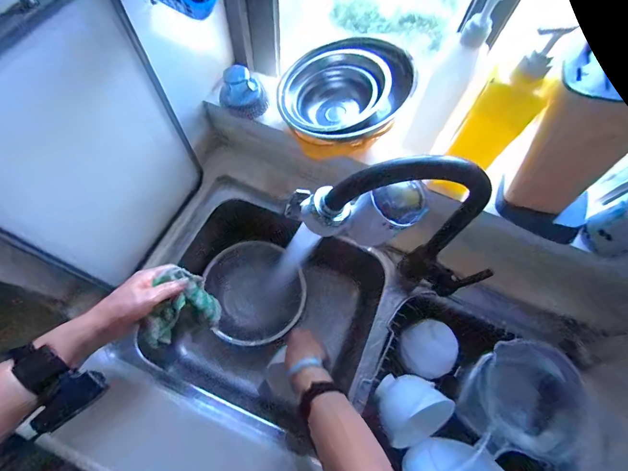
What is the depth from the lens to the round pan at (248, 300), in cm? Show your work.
Opposite edges: (254, 240), (254, 347)
True size across the line of sight ~ 23.5 cm
Apparent size = 347 - 240 = 107 px
Focal length ~ 330 px
Depth = focal length * true size / apparent size = 330 * 23.5 / 107 = 72.5 cm
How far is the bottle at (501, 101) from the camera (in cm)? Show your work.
Opposite edges: (554, 28), (454, 199)
True size across the line of sight ~ 28.1 cm
Apparent size = sqrt((554 - 454)**2 + (199 - 28)**2) = 198 px
Depth = focal length * true size / apparent size = 330 * 28.1 / 198 = 46.8 cm
